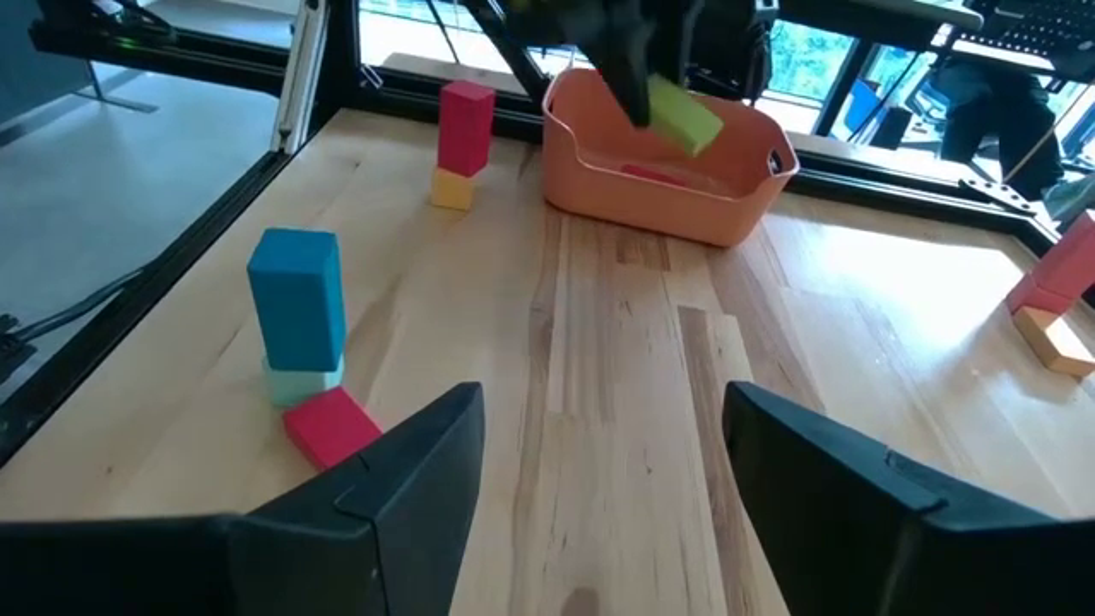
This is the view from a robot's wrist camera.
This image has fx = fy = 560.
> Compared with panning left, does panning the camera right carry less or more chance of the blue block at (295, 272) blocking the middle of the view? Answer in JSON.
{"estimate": "less"}
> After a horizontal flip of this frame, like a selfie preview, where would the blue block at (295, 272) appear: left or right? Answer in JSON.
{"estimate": "right"}
